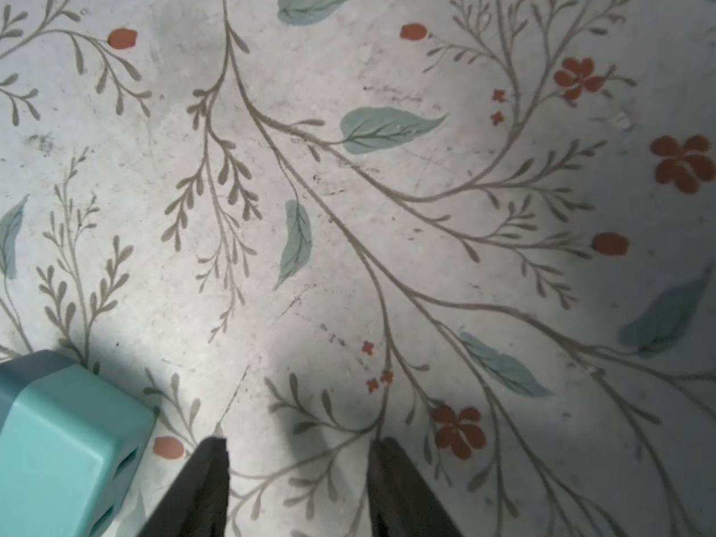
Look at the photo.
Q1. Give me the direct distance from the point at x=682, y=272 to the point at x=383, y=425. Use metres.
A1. ~0.094 metres

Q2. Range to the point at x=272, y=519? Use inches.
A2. ~4.8 inches

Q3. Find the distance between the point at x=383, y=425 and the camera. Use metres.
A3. ~0.123 metres

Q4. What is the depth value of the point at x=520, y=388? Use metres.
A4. ~0.123 metres

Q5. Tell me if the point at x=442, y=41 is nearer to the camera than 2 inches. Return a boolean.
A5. false

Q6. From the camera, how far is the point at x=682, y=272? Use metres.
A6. ~0.122 metres

